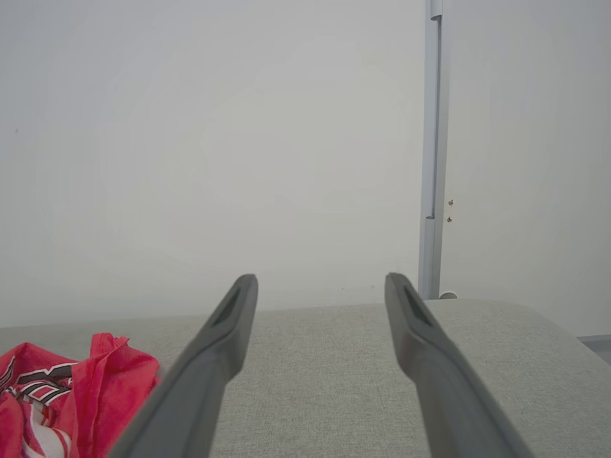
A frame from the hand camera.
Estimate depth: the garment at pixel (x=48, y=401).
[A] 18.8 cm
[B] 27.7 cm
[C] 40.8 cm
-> [B] 27.7 cm
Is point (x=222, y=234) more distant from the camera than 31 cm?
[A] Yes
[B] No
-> [A] Yes
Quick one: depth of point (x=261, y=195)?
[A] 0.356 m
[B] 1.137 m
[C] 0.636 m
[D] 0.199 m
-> [C] 0.636 m
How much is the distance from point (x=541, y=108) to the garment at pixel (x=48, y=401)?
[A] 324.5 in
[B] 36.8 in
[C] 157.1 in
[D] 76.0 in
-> [B] 36.8 in
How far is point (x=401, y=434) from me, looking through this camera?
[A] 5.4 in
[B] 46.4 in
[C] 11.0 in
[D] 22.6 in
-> [C] 11.0 in
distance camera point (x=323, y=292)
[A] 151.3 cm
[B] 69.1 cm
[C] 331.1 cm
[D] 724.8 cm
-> [B] 69.1 cm
